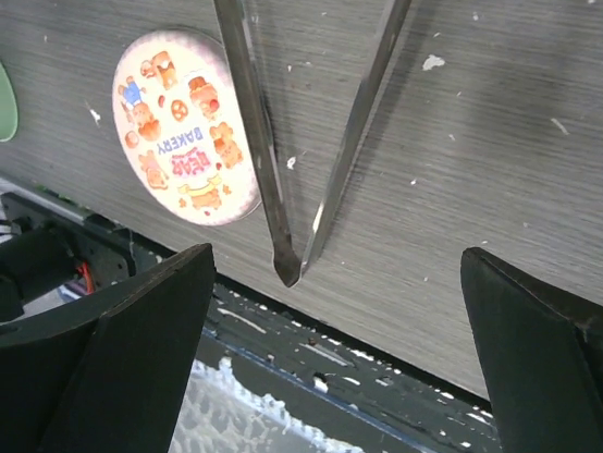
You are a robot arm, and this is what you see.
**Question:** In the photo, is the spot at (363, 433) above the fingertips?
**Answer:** no

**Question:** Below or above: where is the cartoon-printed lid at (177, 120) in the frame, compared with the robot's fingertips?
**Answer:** above

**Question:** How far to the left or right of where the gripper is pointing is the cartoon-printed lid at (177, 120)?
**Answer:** 10.7 cm to the left

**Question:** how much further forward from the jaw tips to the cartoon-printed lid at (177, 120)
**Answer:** 14.1 cm

